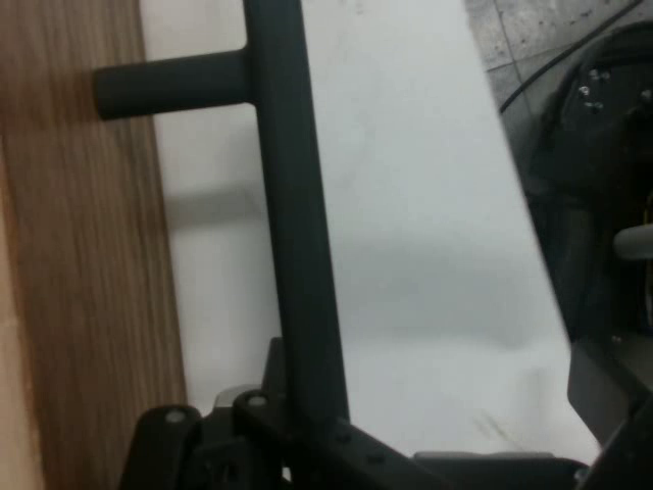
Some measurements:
Query: For my depth test, please say which of point column 552, row 95 and the white counter at column 429, row 235 is the farther object.
Result: point column 552, row 95
Query: Measure how far point column 291, row 247 and point column 552, row 95 are from each other. I need it in centimeters. Leave out the unit.
Result: 72.3
Query: From this vantage point, how far off is point column 395, row 247 (centimeters)? Leave out the unit.
Result: 22.7
Query: For this image, determine the depth of point column 291, row 247. I need it in centimeters. Leave out the unit.
Result: 12.3
Query: Measure the black bar handle at column 296, row 225 to the white counter at column 429, row 235, straight line. I need it in centimeters. Leave out the unit.
Result: 11.2
Query: Is point column 507, row 53 nearer than 100 cm to the camera or not?
Result: yes
